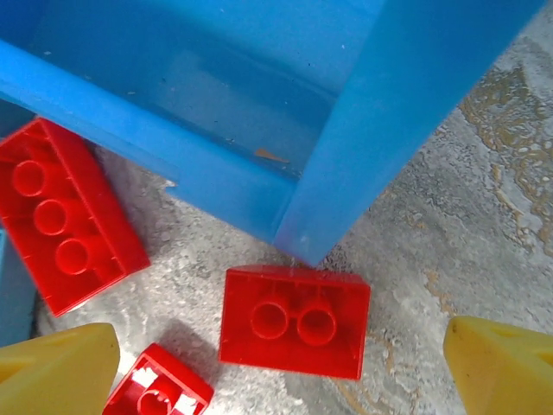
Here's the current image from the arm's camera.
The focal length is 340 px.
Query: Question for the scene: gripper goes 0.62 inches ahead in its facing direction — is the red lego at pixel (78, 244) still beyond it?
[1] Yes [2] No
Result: 1
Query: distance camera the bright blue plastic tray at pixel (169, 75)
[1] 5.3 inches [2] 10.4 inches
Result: 1
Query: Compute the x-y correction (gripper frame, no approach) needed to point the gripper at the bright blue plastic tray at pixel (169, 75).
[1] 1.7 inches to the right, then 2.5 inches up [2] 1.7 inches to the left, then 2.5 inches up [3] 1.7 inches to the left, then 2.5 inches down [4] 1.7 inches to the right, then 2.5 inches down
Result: 2
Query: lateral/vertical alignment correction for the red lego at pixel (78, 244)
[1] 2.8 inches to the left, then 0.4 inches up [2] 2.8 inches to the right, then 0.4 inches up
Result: 1
